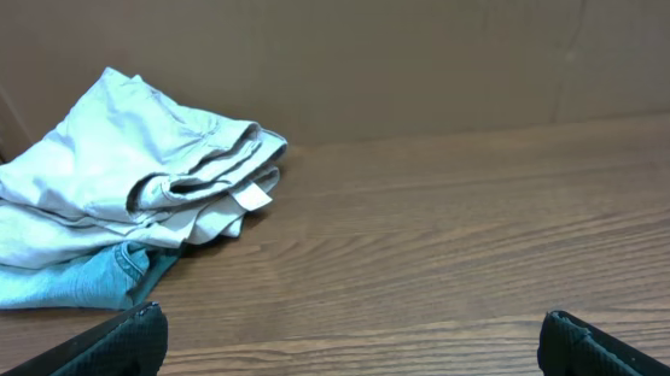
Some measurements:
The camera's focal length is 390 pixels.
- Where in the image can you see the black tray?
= No black tray visible
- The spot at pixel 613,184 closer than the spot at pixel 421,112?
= Yes
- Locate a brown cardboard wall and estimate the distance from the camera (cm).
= 427,41, 53.6 centimeters
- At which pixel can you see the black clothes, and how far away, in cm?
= Not in the image
